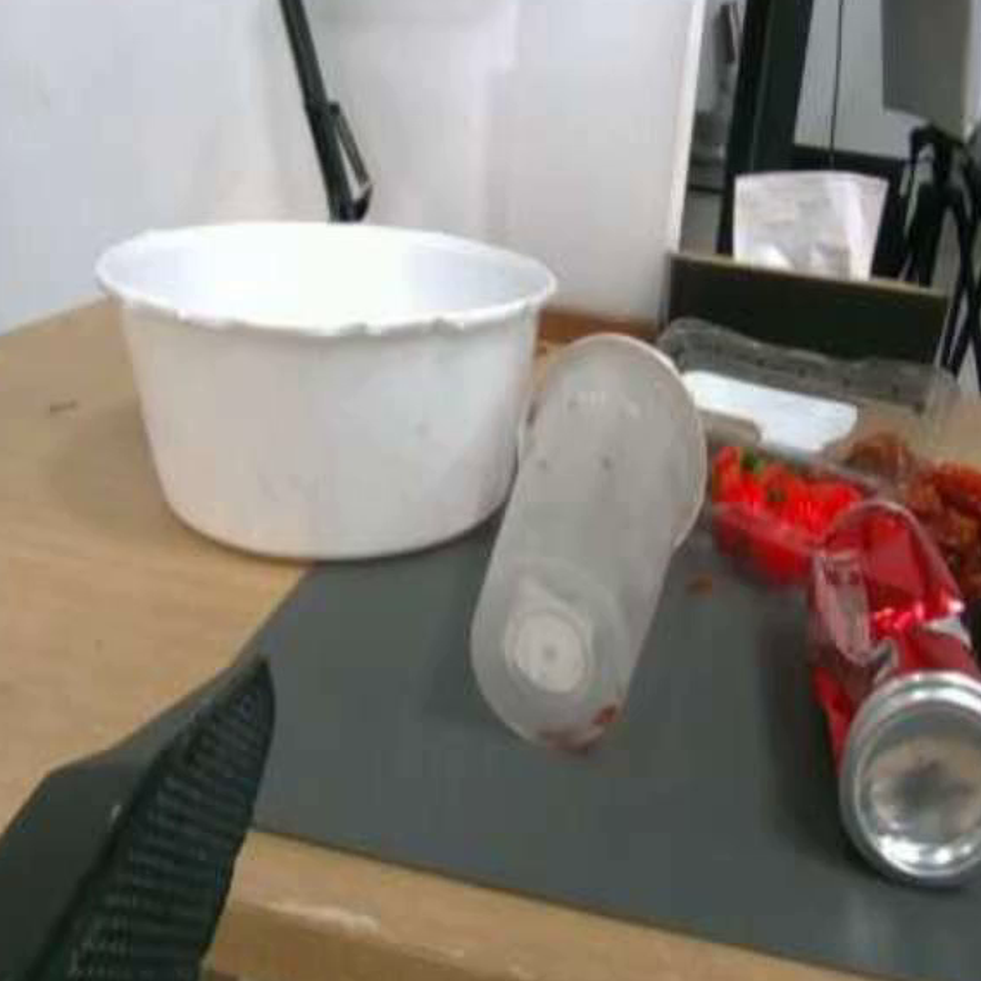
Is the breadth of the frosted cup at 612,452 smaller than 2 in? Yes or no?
No.
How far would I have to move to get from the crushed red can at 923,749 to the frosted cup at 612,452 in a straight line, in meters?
About 0.138 m.
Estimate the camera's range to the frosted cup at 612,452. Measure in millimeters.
About 327 mm.
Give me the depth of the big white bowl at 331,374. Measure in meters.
About 0.350 m.
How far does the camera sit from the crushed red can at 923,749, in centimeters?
About 25.0 cm.
